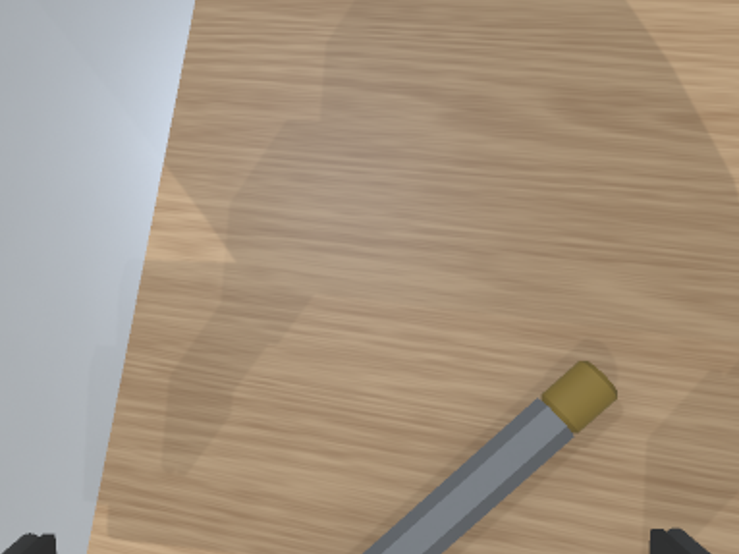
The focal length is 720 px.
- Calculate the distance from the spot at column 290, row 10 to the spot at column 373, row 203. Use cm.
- 5.4 centimetres
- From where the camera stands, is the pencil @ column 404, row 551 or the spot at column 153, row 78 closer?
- That would be the pencil @ column 404, row 551.
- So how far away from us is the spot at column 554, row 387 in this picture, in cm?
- The spot at column 554, row 387 sits about 14.2 centimetres away.
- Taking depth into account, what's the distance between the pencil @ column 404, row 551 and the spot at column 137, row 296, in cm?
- Around 8.8 centimetres.
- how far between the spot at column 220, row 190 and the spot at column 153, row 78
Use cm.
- About 3.7 centimetres.
